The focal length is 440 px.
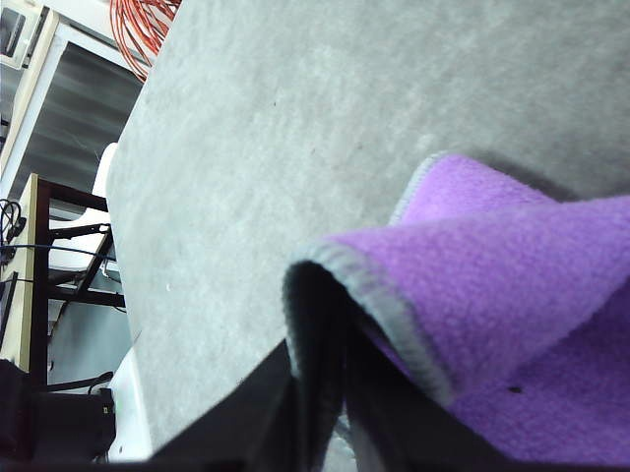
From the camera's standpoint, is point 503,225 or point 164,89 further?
point 164,89

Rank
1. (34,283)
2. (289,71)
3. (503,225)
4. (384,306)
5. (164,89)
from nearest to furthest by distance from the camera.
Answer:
(384,306) < (503,225) < (289,71) < (164,89) < (34,283)

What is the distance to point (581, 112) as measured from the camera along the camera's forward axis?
6.21 inches

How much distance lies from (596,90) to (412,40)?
0.336 feet

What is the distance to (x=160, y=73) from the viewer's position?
540mm

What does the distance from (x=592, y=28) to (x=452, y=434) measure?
16.0cm

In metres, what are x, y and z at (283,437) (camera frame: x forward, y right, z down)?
(0.087, -0.008, 0.039)

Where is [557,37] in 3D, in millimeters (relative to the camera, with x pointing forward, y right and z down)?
(171, 90, -76)

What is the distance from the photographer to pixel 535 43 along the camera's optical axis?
7.00 inches

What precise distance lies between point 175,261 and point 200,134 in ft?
0.386

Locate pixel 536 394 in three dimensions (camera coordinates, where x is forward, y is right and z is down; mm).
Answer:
(132, 63, 47)

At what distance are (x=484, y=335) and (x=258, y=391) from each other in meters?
0.045

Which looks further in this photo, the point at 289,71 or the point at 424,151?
the point at 289,71

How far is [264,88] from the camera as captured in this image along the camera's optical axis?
33.7 cm

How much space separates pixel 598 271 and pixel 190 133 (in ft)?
1.260

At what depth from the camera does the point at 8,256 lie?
1.051m

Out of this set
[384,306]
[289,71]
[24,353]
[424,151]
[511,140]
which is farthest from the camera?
[24,353]

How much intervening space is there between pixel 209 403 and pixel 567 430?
0.724 feet

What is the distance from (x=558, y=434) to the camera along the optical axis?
0.127 metres

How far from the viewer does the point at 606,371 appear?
4.91 inches

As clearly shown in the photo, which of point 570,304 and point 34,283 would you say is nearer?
point 570,304

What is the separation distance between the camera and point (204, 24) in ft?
1.545

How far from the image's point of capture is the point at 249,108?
347 millimetres
